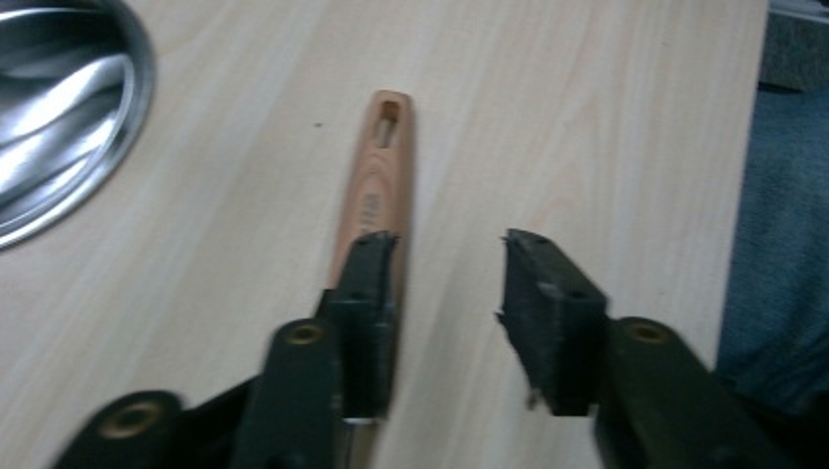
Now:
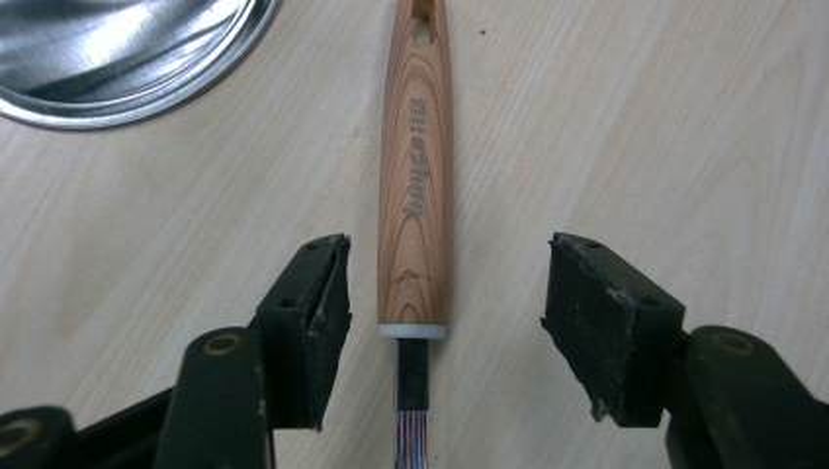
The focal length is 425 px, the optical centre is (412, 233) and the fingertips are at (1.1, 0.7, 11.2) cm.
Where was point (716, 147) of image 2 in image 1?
[532, 194]
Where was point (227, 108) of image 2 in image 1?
[93, 225]
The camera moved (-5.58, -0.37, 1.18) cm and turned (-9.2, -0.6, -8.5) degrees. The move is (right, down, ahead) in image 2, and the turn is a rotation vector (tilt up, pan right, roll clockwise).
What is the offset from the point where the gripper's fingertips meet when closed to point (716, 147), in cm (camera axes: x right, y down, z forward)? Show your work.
In image 1: (532, 194)
Lens distortion: small
With the camera's turn undone = (532, 194) rotated by (9.2, 0.6, 8.5) degrees = (550, 143)
Parallax in x = 550 − 716 = -166 px
Pixels from centre = 550 − 412 = 138 px
Depth = (focal length × move right − pixels from centre × move ahead) ÷ parallax = (425 × (-5.58) − 138 × 1.18) ÷ (-166) = (-2371.5 − 162.84) ÷ (-166) = -2534.34 ÷ (-166) = 15.3 cm
Right of the camera = (x − centre x) × depth ÷ focal length = (716 − 412) × 15.3 ÷ 425 = 10.9 cm
Down from the camera = (y − centre y) × depth ÷ focal length = (147 − 233) × 15.3 ÷ 425 = -3.1 cm
From the fingertips = (right, down, depth) − fingertips = (10.9, -3.1, 15.3) − (1.1, 0.7, 11.2) = (9.8, -3.8, 4.1) cm
Between the fingers? no
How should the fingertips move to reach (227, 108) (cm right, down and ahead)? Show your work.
In image 1: (93, 225)
Lens distortion: small
With the camera's turn undone = (93, 225) rotated by (9.2, 0.6, 8.5) degrees = (102, 108)
Parallax in x = 102 − 227 = -125 px
Pixels from centre = 102 − 412 = -310 px
Depth = (focal length × move right − pixels from centre × move ahead) ÷ parallax = (425 × (-5.58) − (-310) × 1.18) ÷ (-125) = (-2371.5 − (-365.8)) ÷ (-125) = -2005.7 ÷ (-125) = 16.0 cm
Right of the camera = (x − centre x) × depth ÷ focal length = (227 − 412) × 16.0 ÷ 425 = -7.0 cm
Down from the camera = (y − centre y) × depth ÷ focal length = (108 − 233) × 16.0 ÷ 425 = -4.7 cm
From the fingertips = (right, down, depth) − fingertips = (-7.0, -4.7, 16.0) − (1.1, 0.7, 11.2) = (-8.1, -5.4, 4.8) cm
Between the fingers? no
